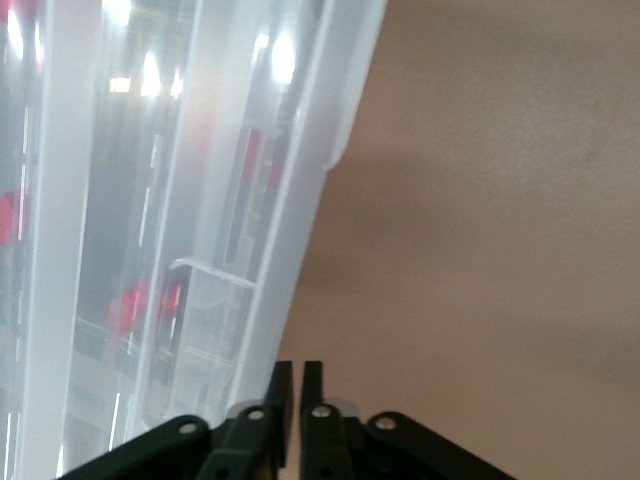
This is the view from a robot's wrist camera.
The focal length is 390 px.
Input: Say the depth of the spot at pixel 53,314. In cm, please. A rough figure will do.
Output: about 23 cm
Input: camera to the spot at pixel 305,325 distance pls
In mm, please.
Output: about 347 mm
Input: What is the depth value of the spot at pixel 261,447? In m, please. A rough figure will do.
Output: about 0.10 m
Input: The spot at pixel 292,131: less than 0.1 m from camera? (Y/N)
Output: N
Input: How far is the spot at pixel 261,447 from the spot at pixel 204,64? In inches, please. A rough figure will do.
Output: about 8 in
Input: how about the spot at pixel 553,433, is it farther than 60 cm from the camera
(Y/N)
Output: N
